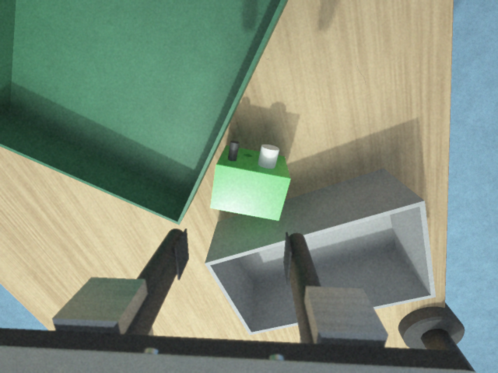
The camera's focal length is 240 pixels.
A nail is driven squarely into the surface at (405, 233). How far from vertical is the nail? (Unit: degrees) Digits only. 90
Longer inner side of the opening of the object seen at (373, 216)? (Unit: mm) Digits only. 211
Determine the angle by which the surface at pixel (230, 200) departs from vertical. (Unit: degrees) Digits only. 90
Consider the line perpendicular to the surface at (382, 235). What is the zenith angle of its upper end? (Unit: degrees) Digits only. 0
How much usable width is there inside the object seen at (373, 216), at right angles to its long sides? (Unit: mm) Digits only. 120
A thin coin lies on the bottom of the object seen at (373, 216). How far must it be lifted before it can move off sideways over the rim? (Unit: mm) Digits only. 74
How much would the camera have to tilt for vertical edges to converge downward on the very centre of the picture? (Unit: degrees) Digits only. 26
